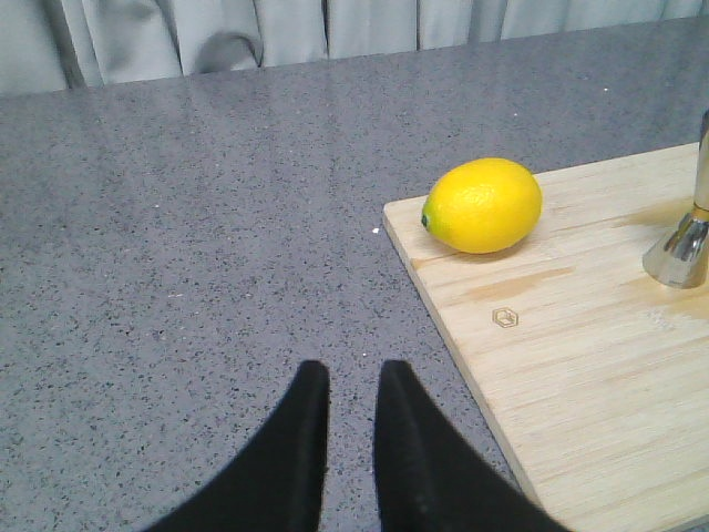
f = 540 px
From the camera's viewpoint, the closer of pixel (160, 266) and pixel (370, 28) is pixel (160, 266).
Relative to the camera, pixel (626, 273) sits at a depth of 39 cm.
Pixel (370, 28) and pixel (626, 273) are 45 cm apart.
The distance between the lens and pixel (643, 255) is 40 cm.
